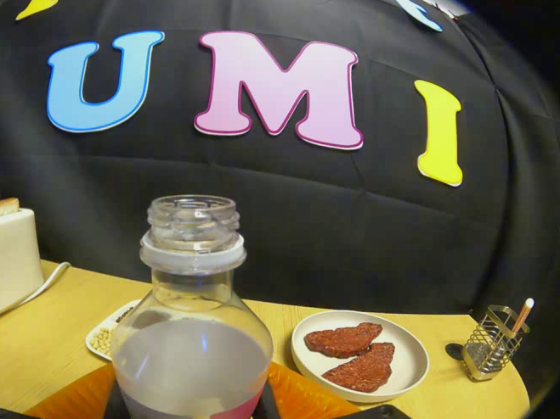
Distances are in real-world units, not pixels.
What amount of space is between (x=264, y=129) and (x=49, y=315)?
53.5 centimetres

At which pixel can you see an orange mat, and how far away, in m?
[310, 402], 0.086 m

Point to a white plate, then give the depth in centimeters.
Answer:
(409, 364), 29.3 centimeters

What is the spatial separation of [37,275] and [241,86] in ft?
1.852

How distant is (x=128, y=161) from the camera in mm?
501

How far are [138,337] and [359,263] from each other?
563 millimetres

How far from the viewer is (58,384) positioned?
153 millimetres

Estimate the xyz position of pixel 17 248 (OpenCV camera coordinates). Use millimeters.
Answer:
(-378, 52, 271)

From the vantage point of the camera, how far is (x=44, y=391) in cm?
13.5

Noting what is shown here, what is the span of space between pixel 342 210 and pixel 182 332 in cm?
51.9

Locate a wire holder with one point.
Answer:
[489,342]

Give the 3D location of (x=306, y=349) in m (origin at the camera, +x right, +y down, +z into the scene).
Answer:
(0.047, 0.203, 0.321)

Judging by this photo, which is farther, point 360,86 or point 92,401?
point 360,86

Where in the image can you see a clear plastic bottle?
[192, 338]

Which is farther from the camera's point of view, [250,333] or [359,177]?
[359,177]

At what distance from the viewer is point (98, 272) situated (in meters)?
0.460

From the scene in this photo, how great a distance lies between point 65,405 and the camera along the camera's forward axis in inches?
2.19

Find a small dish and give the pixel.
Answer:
[105,328]

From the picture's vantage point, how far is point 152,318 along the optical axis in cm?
7.8

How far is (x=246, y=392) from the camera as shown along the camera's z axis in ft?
0.251

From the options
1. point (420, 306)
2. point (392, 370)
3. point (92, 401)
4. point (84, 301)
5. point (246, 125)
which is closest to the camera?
point (92, 401)

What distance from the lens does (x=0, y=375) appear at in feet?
0.400
